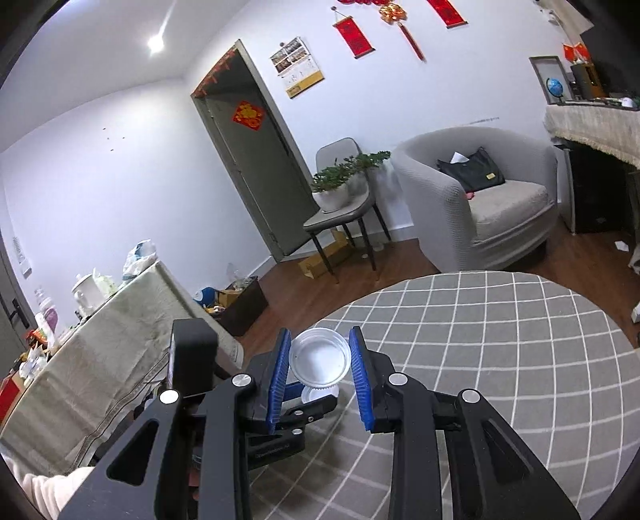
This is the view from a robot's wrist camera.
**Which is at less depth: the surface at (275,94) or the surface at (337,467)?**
The surface at (337,467).

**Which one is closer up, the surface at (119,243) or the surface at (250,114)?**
The surface at (119,243).

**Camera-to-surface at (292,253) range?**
2.64 m.

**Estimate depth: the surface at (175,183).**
1.77 m.

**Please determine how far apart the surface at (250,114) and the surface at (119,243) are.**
1.87 m.

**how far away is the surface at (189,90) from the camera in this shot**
1.79 m.

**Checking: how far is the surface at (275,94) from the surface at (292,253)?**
1.62 m.

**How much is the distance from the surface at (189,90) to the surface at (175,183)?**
1.13 m.

